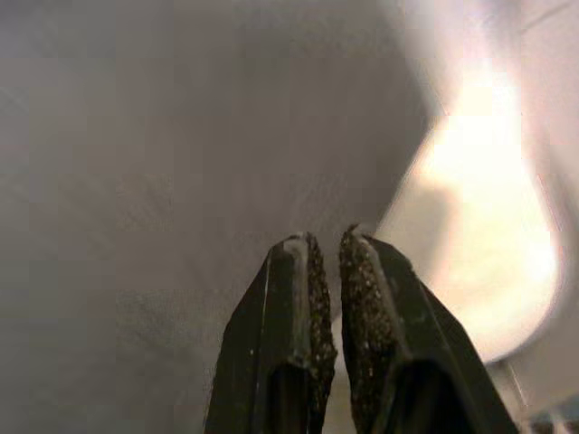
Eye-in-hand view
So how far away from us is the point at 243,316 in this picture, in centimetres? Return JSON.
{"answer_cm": 6.6}
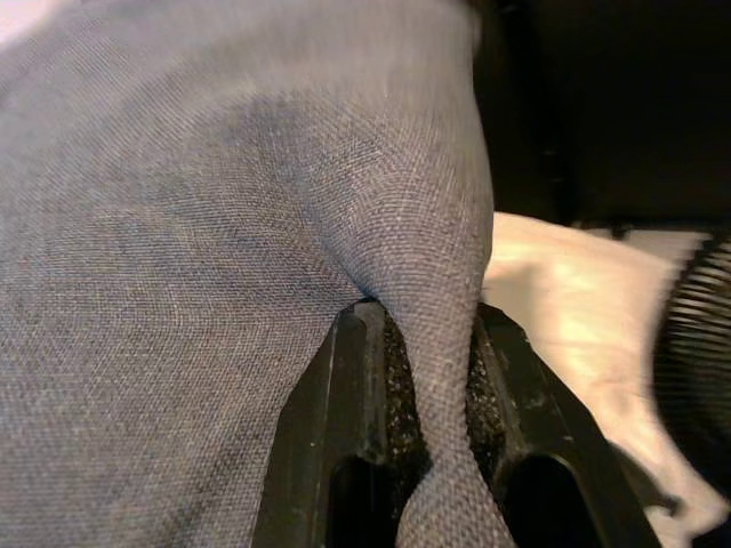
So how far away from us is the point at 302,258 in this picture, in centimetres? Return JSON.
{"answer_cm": 10.5}
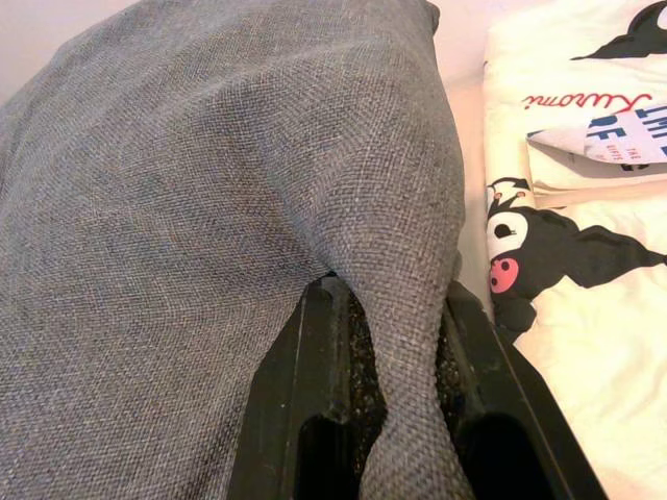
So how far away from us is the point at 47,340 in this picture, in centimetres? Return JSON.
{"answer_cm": 9.3}
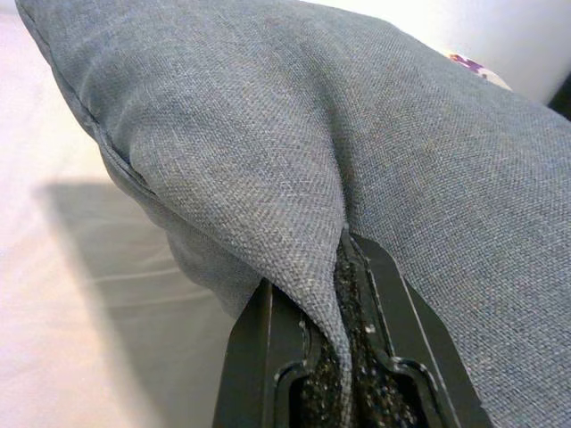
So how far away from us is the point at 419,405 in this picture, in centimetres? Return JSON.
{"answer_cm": 5.4}
